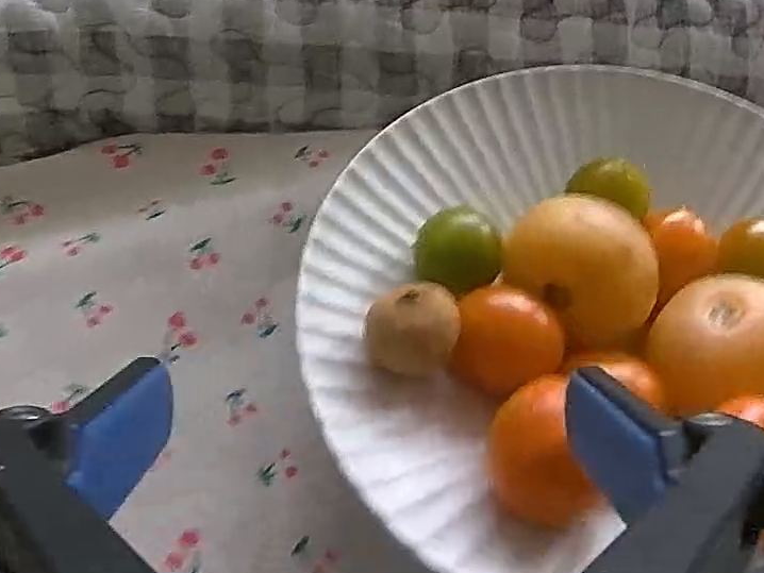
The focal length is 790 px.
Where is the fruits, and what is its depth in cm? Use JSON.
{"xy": [580, 265], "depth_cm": 22.7}
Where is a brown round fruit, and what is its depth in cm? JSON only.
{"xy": [412, 325], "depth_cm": 21.1}
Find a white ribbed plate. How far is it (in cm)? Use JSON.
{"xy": [617, 127], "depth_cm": 28.9}
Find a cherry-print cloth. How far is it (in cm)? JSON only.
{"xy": [53, 254], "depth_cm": 28.0}
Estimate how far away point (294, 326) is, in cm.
26.7
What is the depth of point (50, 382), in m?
0.25
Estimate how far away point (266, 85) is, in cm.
31.4
